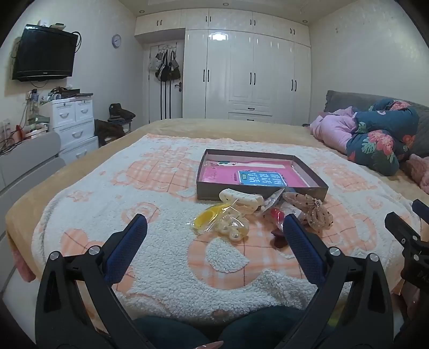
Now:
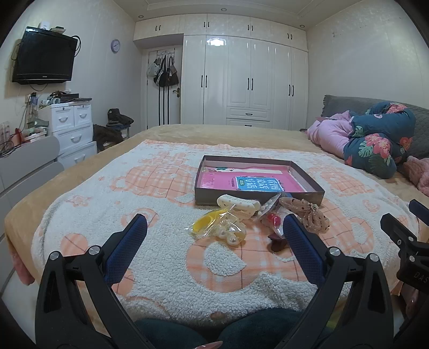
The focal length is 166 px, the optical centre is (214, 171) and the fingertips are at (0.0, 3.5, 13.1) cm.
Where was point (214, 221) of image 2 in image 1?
[217, 216]
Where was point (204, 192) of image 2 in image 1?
[206, 186]
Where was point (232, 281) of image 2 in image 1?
[234, 278]
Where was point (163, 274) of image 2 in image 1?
[164, 270]
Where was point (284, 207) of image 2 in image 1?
[288, 202]
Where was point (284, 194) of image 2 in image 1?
[288, 189]
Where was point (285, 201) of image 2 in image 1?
[288, 196]
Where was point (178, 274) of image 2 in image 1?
[179, 270]
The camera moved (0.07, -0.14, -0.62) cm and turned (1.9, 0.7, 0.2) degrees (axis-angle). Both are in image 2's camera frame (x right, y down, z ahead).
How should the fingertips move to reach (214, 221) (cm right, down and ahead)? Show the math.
In image 1: (217, 216)
Lens distortion: small
Without the rotation = (217, 216) rotated by (-1.9, -0.7, -0.2) degrees = (215, 222)
Disparity in x = 215 − 214 = 1 px, too small to triangulate
Depth ≈ 25.0 cm
Right of the camera ≈ 0.1 cm
Down from the camera ≈ 7.9 cm
From the fingertips = (right, down, depth) − fingertips = (0.1, 7.9, 25.0) − (0.0, 3.5, 13.1) = (0.1, 4.4, 11.9) cm
Between the fingers? no
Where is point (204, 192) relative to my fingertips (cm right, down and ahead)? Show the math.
In image 1: (206, 186)
Lens distortion: small
Without the rotation = (206, 186) rotated by (-1.9, -0.7, -0.2) degrees = (204, 192)
Disparity in x = 204 − 204 = 0 px, too small to triangulate
Depth ≈ 32.7 cm
Right of the camera = (x − centre x) × depth / focal length = (204 − 214) × 32.7 / 166 = -2.0 cm
Down from the camera = (y − centre y) × depth / focal length = (192 − 171) × 32.7 / 166 = 4.1 cm
From the fingertips = (right, down, depth) − fingertips = (-2.0, 4.1, 32.7) − (0.0, 3.5, 13.1) = (-2.0, 0.6, 19.6) cm
Between the fingers? no
